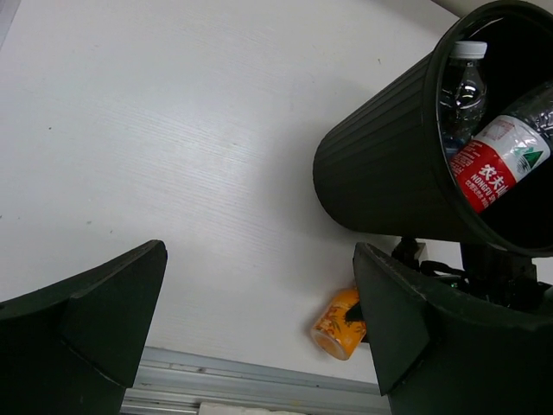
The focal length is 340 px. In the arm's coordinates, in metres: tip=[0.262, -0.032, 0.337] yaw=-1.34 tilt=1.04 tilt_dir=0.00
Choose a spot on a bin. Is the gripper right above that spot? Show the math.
Bin: at (384, 181)
Where the gripper would land: (179, 248)
Error right in the picture ≈ 0.194 m
Error up in the picture ≈ 0.072 m
Picture right, in the arm's axes = (cos(yaw), sin(yaw)) = (cos(-1.34), sin(-1.34)) = (0.229, -0.973)
Picture up, in the arm's axes = (-sin(yaw), cos(yaw)) = (0.973, 0.229)
Move = error right × picture right + error up × picture up = 0.194 × (0.229, -0.973) + 0.072 × (0.973, 0.229) = (0.114, -0.172) m
Goal = tip + move = (0.262, -0.032) + (0.114, -0.172) = (0.376, -0.204) m
Length of the move = √(0.114² + (-0.172)²) = 0.206 m
Lined up (within 0.02 m)? 0.206 ≥ 0.02, so no
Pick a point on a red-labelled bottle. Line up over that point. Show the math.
Red-labelled bottle: at (513, 144)
Where the gripper would land: (179, 248)
Error right in the picture ≈ 0.274 m
Error up in the picture ≈ 0.096 m
Picture right, in the arm's axes = (cos(yaw), sin(yaw)) = (cos(-1.34), sin(-1.34)) = (0.229, -0.973)
Picture up, in the arm's axes = (-sin(yaw), cos(yaw)) = (0.973, 0.229)
Move = error right × picture right + error up × picture up = 0.274 × (0.229, -0.973) + 0.096 × (0.973, 0.229) = (0.156, -0.245) m
Goal = tip + move = (0.262, -0.032) + (0.156, -0.245) = (0.418, -0.277) m
Length of the move = √(0.156² + (-0.245)²) = 0.290 m
Lined up before the move (within 0.02 m)? 0.290 ≥ 0.02, so no
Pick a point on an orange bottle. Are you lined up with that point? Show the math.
Orange bottle: at (339, 336)
Where the gripper would land: (179, 248)
Error right in the picture ≈ 0.207 m
Error up in the picture ≈ -0.119 m
Picture right, in the arm's axes = (cos(yaw), sin(yaw)) = (cos(-1.34), sin(-1.34)) = (0.229, -0.973)
Picture up, in the arm's axes = (-sin(yaw), cos(yaw)) = (0.973, 0.229)
Move = error right × picture right + error up × picture up = 0.207 × (0.229, -0.973) + (-0.119) × (0.973, 0.229) = (-0.068, -0.229) m
Goal = tip + move = (0.262, -0.032) + (-0.068, -0.229) = (0.194, -0.261) m
Length of the move = √((-0.068)² + (-0.229)²) = 0.239 m
Lined up (within 0.02 m)? 0.239 ≥ 0.02, so no
